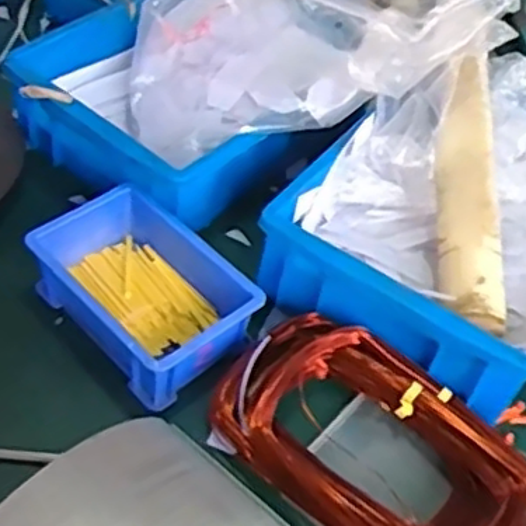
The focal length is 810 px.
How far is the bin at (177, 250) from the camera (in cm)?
55.0
